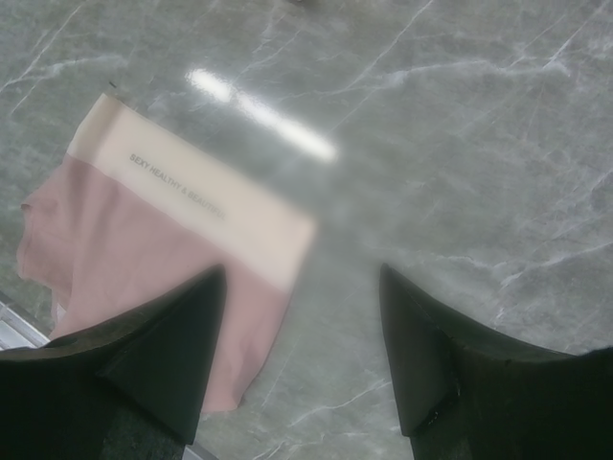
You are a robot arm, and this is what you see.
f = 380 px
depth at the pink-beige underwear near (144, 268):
41.1 centimeters.
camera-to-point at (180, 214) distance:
40.2 centimeters.
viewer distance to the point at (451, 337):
7.8 centimeters.
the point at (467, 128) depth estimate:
35.0 centimeters.
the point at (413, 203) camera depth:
36.0 centimeters.
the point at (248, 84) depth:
38.6 centimeters.
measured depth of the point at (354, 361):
37.3 centimeters.
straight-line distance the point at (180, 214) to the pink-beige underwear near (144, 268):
7.4 centimeters.
